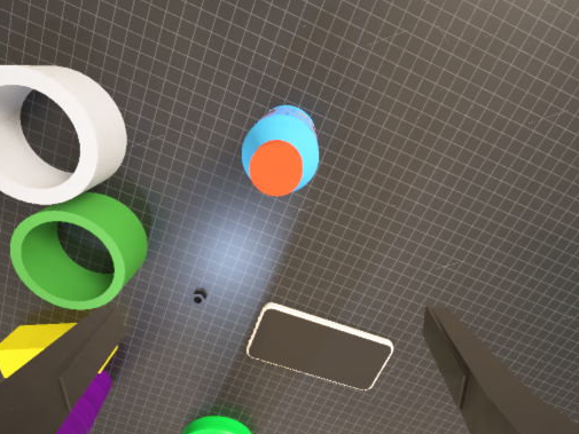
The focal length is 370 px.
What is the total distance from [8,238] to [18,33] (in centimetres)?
18.6

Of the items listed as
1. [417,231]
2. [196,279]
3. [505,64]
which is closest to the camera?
[505,64]

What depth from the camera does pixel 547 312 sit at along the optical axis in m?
0.374

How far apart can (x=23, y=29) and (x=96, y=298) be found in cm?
22.2

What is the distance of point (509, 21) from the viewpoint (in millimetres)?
280

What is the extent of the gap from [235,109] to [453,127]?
7.28 inches

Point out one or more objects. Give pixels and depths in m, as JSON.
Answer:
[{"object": "phone", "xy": [318, 347], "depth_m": 0.391}, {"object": "bottle", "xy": [279, 156], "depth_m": 0.206}, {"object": "nut", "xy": [196, 300], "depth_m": 0.382}]

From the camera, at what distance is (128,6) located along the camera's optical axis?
11.44 inches

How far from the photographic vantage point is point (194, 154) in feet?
1.082

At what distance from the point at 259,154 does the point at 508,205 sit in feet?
0.834

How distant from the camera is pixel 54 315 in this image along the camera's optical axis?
399 mm

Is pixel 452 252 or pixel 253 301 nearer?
pixel 452 252

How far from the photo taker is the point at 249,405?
437mm

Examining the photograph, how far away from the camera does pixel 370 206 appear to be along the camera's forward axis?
1.116 feet

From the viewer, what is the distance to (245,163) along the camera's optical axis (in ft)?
0.783

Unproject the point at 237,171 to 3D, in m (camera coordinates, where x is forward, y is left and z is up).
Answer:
(0.334, 0.045, 0.041)

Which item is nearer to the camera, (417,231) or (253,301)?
(417,231)

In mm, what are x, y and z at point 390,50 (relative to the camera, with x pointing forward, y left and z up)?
(292, -80, 132)
